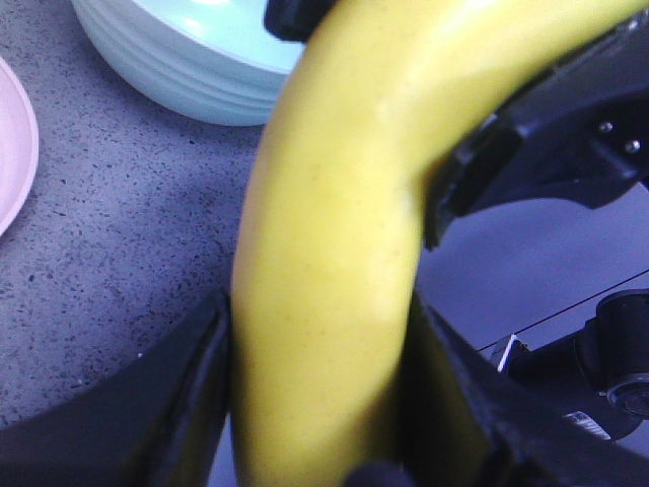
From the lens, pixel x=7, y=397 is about 20.8 cm away.
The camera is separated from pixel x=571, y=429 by 7.1 cm.
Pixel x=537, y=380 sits 48.5 cm from the camera.
